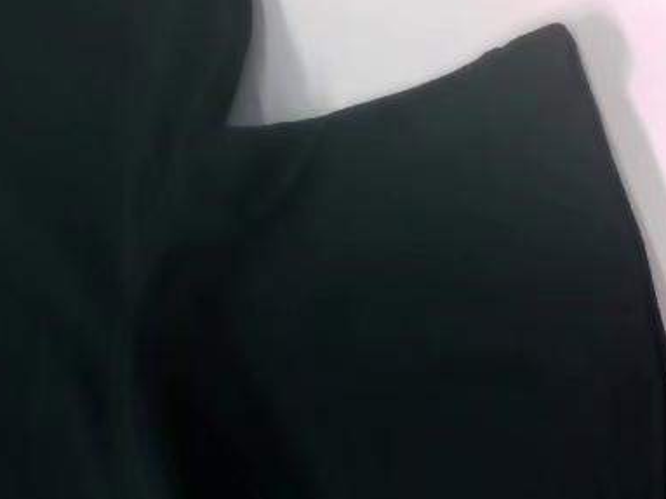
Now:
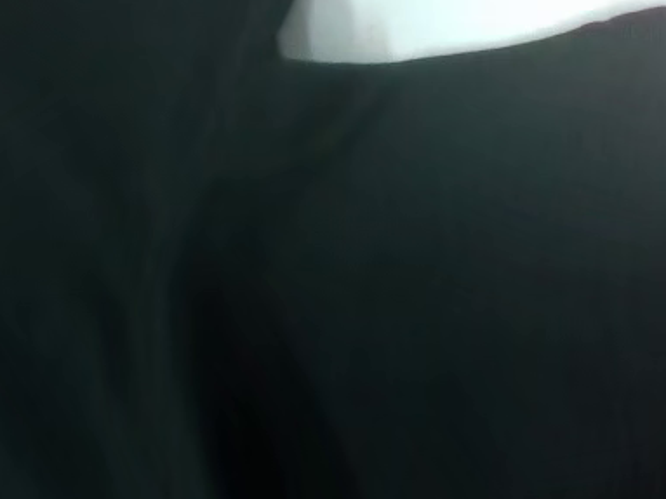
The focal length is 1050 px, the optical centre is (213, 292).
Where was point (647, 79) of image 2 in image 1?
[554, 91]
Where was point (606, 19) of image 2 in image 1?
[504, 45]
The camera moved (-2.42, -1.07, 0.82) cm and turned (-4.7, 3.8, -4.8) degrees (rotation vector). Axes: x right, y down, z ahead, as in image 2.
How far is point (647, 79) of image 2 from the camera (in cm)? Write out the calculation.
Same point in image 1: (554, 91)
Lens distortion: small
With the camera's turn undone = (554, 91) rotated by (4.7, -3.8, 4.8) degrees = (503, 32)
Shift in x = 503 − 647 = -144 px
Pixels from centre = 503 − 213 = 290 px
Depth = (focal length × move right − pixels from centre × move ahead) ÷ shift = (1050 × (-2.42) − 290 × 0.82) ÷ (-144) = (-2541 − 237.8) ÷ (-144) = -2778.8 ÷ (-144) = 19.3 cm
